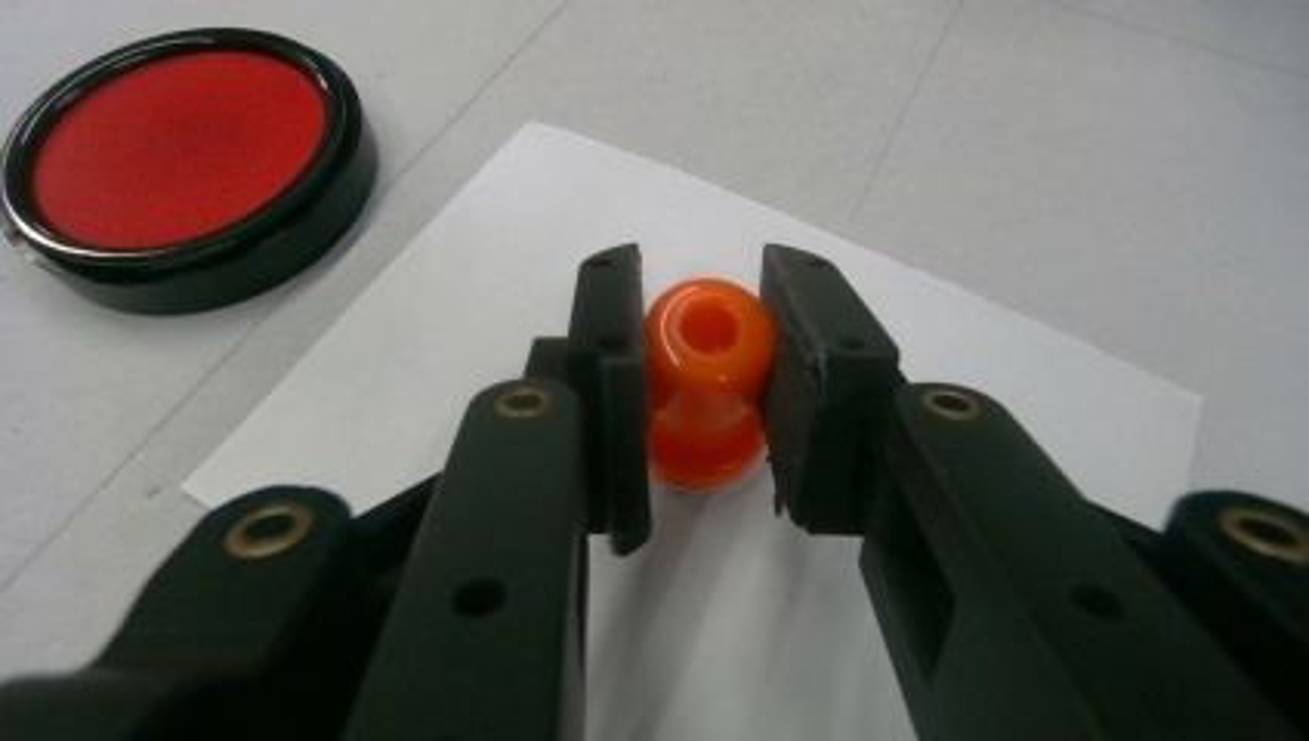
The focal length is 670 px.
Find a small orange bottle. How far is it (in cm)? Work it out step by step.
Location: (705, 322)
Endpoints: (710, 279), (710, 489)
Span in the image = 489 - 279 = 210 px
Physical span ≈ 3.3 cm
Distance = focal length · physical span / span in the image = 670 · 3.3 / 210 = 10.5 cm
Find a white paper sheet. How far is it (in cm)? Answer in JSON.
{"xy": [739, 656], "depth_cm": 10.0}
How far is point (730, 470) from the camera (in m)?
0.106
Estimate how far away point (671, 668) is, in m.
0.100
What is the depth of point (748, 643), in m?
0.101
